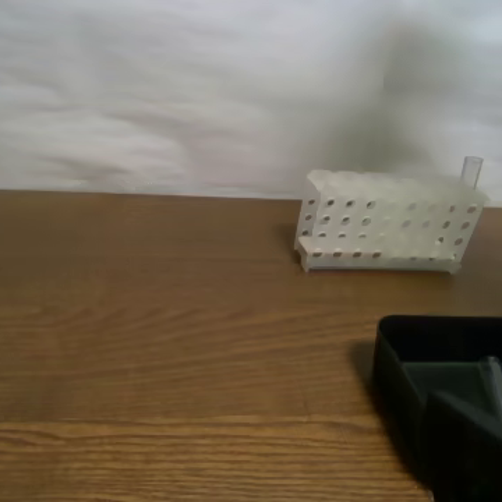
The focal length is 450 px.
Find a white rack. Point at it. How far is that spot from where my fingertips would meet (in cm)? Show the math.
Where the fingertips would meet: at (196, 419), depth ≈ 9.6 cm
White rack: at (379, 221), depth ≈ 47.2 cm
Ahead = object depth − fingertip depth = 47.2 − 9.6 = 37.6 cm
Right of the fingertips ≈ 19.3 cm
Down from the fingertips ≈ -6.9 cm
Distance = √(ahead² + right² + down²) = √(37.6² + 19.3² + (-6.9)²) = 42.8 cm
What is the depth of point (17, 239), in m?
0.507
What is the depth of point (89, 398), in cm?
31.9
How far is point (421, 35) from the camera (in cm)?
54.8
